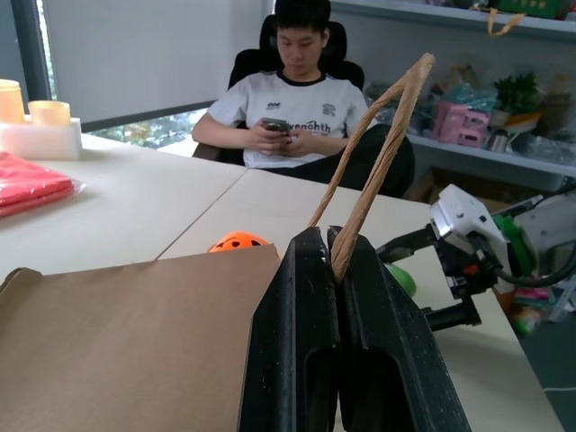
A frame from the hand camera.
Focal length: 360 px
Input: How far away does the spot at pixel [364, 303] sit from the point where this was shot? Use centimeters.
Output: 6.2 cm
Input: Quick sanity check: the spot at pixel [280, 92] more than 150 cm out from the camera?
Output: nope
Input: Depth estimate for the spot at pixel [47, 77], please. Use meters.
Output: 0.849 m
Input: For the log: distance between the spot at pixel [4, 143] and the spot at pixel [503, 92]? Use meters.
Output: 1.541 m
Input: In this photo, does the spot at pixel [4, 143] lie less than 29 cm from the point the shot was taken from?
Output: nope
